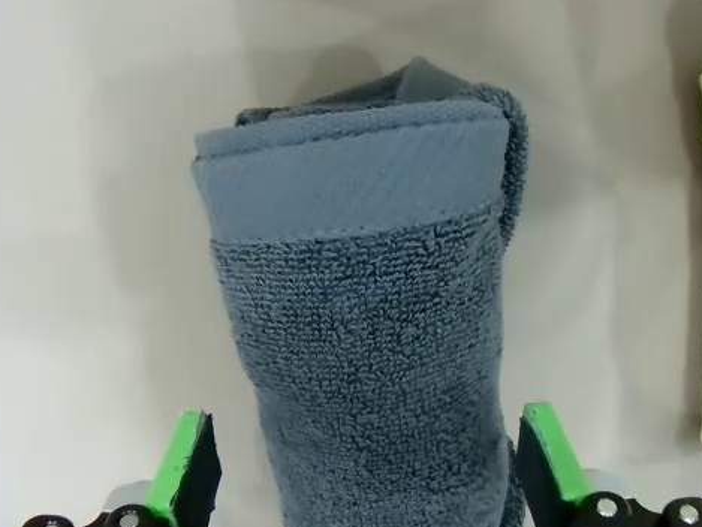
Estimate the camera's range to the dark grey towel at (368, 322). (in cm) about 12.7 cm
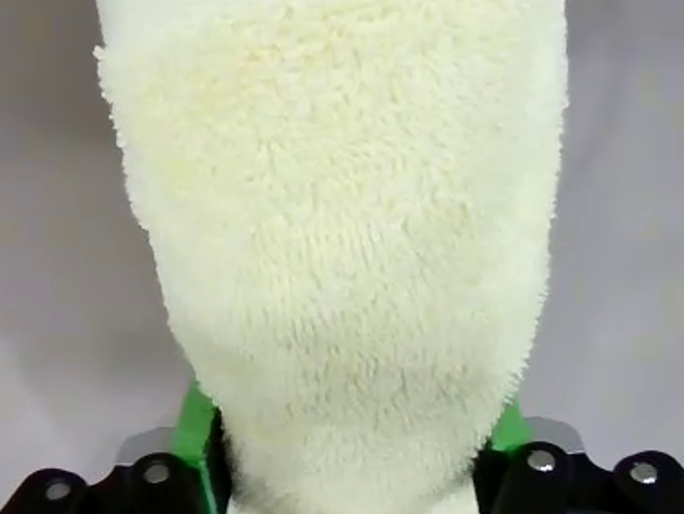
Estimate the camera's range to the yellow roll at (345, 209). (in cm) about 9.5 cm
